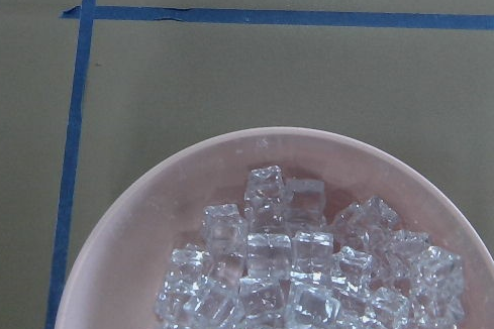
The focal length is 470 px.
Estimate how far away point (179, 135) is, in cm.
31.9
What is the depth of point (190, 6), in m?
0.33
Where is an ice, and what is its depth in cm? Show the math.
Position in the image: (270, 250)
Edges: (248, 255), (290, 257)
Size in pixels = √((290 - 248)² + (257 - 255)²) = 42 px
True size ≈ 2.3 cm
Distance = focal length · true size / size in pixels = 470 · 2.3 / 42 = 25.7 cm
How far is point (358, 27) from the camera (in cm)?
32.2
